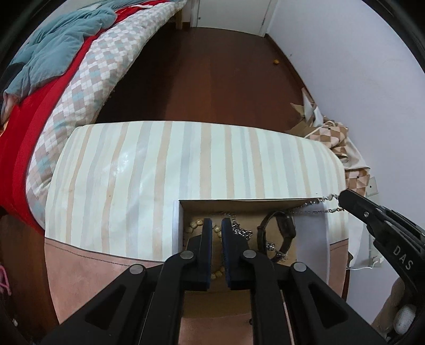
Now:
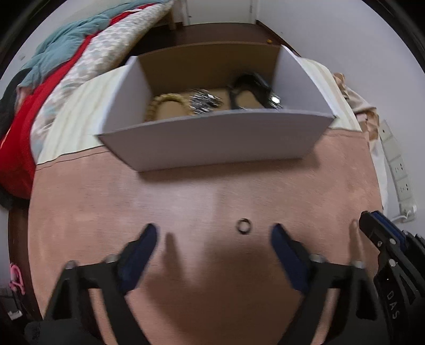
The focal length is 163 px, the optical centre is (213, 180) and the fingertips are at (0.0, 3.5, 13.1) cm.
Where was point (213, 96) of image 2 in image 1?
[245, 232]
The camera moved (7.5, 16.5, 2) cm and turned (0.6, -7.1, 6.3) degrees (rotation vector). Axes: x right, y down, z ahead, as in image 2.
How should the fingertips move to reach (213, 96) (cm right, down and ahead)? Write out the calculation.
Same point in image 1: (245, 232)
Lens distortion: too large to triangulate
Estimated depth ~ 17.9 cm
Right of the camera ~ -0.1 cm
Down from the camera ~ -10.2 cm
From the fingertips = (right, down, depth) - fingertips = (-0.1, -10.2, 17.9) - (0.0, 3.5, 13.1) = (-0.1, -13.7, 4.8) cm
If I closed now, would that point be between the fingertips? no
